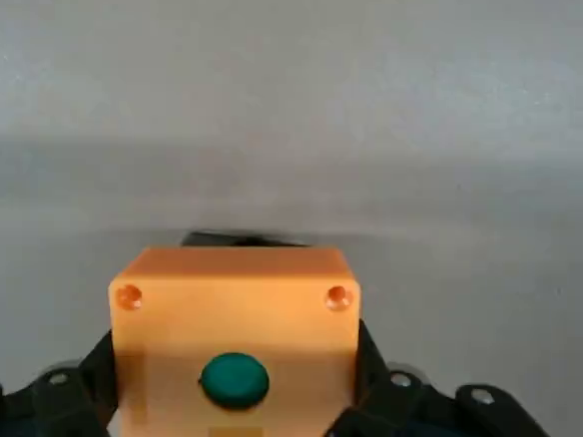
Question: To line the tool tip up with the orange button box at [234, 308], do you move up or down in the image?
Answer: up

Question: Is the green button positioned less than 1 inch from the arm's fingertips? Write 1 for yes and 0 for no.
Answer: 0

